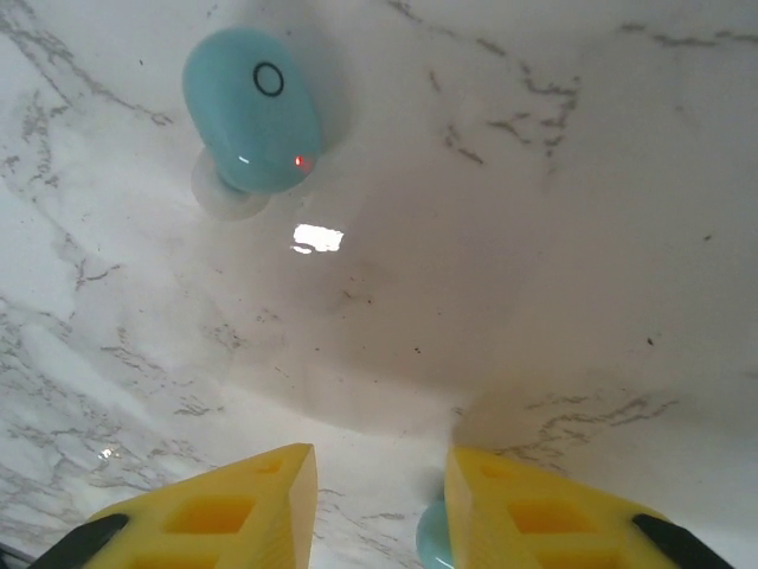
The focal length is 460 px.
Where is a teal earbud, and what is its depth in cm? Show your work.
Position in the image: (251, 109)
Edges: (199, 134), (306, 86)
Apparent size = √((306 − 199)² + (134 − 86)²) = 117 px
Physical size ≈ 1.5 cm
Depth = focal length × physical size ÷ apparent size = 460 × 1.5 ÷ 117 = 5.9 cm
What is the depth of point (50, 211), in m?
0.096
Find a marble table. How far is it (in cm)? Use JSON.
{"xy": [569, 237], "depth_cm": 6.5}
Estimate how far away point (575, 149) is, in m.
0.060
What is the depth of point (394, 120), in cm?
6.5
